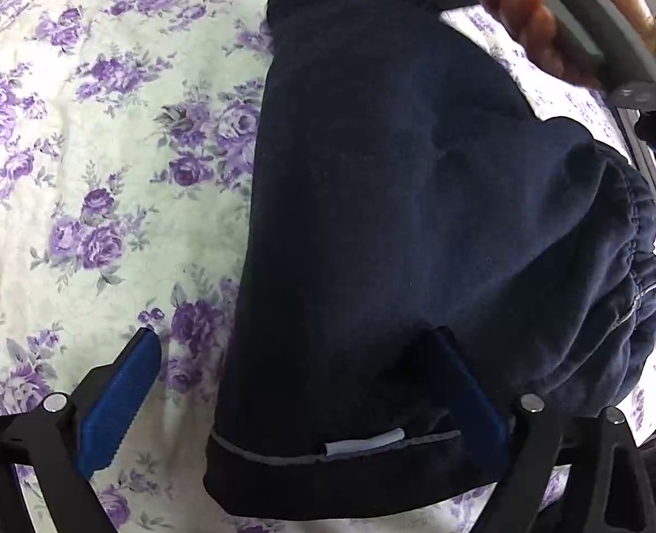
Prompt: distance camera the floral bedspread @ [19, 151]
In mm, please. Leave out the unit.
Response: 112

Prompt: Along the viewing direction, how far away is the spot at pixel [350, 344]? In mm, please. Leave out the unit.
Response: 100

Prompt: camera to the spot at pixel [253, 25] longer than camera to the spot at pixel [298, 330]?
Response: yes

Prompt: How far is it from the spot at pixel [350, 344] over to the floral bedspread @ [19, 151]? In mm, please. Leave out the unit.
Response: 180

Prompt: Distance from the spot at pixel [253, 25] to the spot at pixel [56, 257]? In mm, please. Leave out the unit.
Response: 189

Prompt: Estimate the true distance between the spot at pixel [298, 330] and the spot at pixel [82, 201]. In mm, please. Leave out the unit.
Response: 115

